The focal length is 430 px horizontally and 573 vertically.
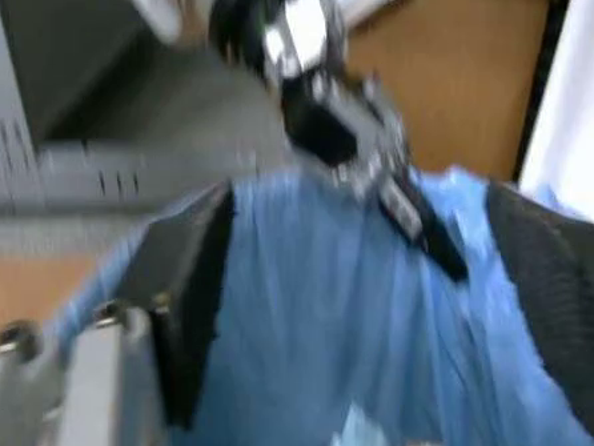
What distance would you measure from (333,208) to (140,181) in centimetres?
63.7

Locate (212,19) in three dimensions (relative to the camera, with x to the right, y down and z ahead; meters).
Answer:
(-0.056, -0.101, 0.285)

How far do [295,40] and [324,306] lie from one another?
12.5cm

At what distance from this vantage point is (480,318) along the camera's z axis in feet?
0.826

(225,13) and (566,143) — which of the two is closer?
(225,13)

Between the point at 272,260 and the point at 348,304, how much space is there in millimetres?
53

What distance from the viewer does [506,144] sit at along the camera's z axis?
2.181ft

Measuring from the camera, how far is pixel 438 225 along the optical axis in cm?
25.7

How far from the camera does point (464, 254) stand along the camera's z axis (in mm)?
259

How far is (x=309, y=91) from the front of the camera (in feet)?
0.791

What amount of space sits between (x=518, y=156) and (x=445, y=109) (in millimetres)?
143

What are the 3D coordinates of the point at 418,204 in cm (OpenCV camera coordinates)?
(7.3, -0.8, 25.6)

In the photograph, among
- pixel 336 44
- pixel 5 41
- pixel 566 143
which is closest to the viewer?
pixel 336 44

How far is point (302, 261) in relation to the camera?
0.277m

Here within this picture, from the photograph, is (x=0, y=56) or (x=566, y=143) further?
(x=0, y=56)

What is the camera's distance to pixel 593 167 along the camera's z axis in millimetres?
467

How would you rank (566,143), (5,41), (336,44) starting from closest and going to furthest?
(336,44)
(566,143)
(5,41)

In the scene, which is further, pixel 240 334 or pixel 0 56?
pixel 0 56

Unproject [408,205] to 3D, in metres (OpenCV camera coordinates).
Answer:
(0.067, -0.008, 0.256)

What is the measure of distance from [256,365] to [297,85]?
13.5cm

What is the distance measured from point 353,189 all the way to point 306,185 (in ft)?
0.102

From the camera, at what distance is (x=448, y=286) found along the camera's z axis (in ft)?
0.867

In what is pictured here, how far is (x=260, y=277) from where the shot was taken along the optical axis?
27.5 centimetres
